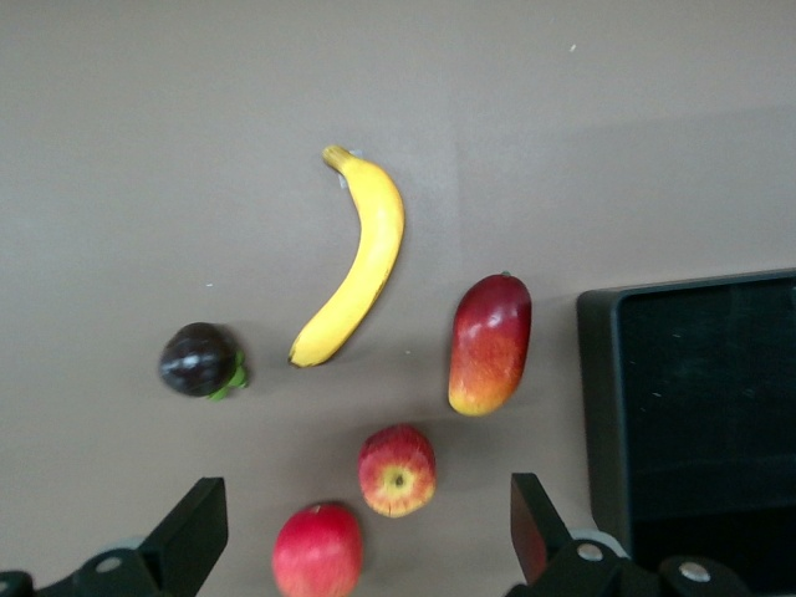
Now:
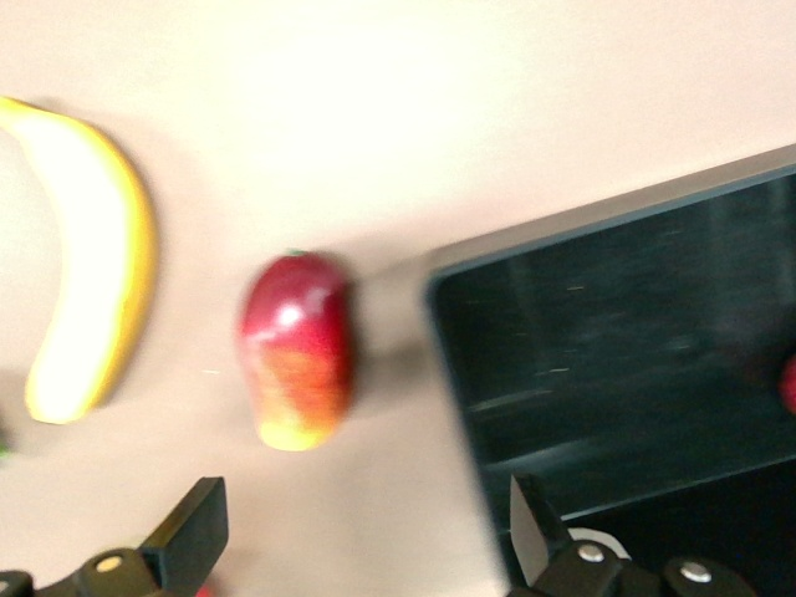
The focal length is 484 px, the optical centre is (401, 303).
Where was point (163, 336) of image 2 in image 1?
[382, 320]
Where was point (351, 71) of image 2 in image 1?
[551, 168]
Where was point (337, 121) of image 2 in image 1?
[536, 197]
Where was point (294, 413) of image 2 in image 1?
[484, 382]
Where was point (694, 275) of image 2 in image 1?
[761, 341]
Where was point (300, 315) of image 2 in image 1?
[505, 313]
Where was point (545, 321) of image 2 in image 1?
[651, 356]
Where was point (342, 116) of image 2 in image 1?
[540, 194]
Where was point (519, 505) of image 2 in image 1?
on the gripper
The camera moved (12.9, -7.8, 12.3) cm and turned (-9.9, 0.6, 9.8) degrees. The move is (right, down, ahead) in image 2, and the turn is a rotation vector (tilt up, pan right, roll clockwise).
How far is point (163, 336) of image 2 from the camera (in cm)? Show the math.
In image 1: (382, 320)
Lens distortion: small
With the camera's turn undone = (382, 320) rotated by (9.9, -0.6, -9.8) degrees = (373, 240)
Disparity in x = 373 - 163 = 210 px
Pixels from centre = 373 - 401 = -28 px
Depth = (focal length * move right - pixels from centre * move ahead) / disparity = (484 * 12.9 - (-28) * 12.3) / 210 = (6243.6 - (-344.4)) / 210 = 6588 / 210 = 31.4 cm
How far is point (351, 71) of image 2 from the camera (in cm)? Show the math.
In image 1: (551, 168)
Lens distortion: small
With the camera's turn undone = (551, 168) rotated by (9.9, -0.6, -9.8) degrees = (522, 48)
Disparity in x = 522 - 351 = 171 px
Pixels from centre = 522 - 401 = 121 px
Depth = (focal length * move right - pixels from centre * move ahead) / disparity = (484 * 12.9 - 121 * 12.3) / 171 = (6243.6 - 1488.3) / 171 = 4755.3 / 171 = 27.8 cm
